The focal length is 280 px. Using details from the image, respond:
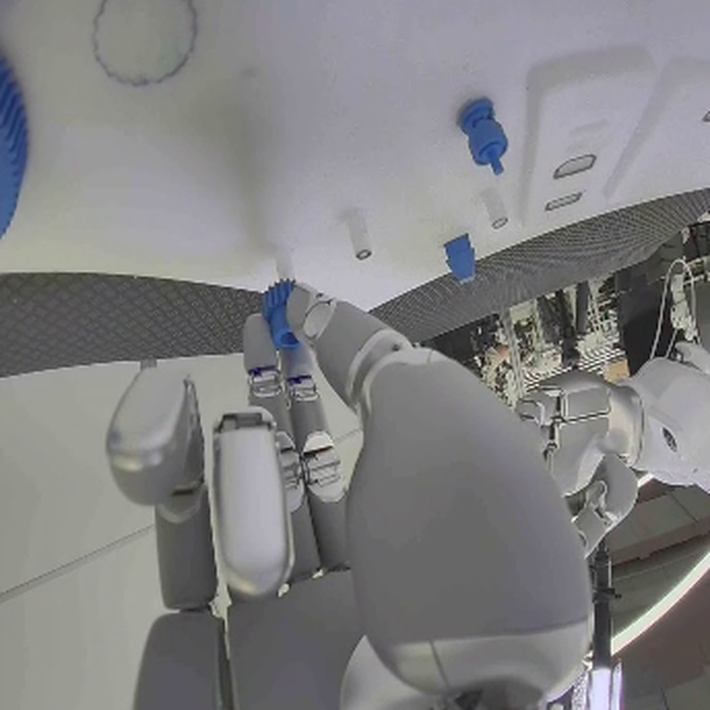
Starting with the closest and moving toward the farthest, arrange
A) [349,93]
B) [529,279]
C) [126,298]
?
[349,93] < [126,298] < [529,279]

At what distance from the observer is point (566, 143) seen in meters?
0.098

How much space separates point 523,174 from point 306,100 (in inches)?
4.71

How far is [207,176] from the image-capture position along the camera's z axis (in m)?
0.088

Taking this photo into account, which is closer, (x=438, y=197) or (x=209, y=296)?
(x=438, y=197)

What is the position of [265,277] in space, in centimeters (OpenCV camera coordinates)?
(-5.7, -4.0, 17.4)

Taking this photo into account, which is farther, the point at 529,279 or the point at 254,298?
the point at 529,279

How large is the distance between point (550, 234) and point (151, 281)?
322mm

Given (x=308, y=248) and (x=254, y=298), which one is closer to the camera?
(x=308, y=248)

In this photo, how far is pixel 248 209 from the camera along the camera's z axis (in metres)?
0.113

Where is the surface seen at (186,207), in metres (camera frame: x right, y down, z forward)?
(-0.066, -0.048, 0.096)

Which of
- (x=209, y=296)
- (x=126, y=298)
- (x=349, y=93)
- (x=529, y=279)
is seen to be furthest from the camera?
(x=529, y=279)

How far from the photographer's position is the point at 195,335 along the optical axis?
24.1cm

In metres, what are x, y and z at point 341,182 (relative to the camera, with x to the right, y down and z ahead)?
(-0.006, -0.061, 0.117)

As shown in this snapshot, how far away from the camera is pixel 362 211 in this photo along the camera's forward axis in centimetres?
14.1

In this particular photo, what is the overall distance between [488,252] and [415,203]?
128 mm

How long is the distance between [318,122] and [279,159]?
0.019 m

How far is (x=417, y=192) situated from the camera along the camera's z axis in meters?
0.137

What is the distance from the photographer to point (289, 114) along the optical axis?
78mm

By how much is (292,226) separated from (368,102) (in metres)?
0.066

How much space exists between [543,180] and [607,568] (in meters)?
0.774

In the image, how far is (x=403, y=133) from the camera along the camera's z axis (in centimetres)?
9.7

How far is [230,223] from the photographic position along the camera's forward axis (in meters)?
0.117
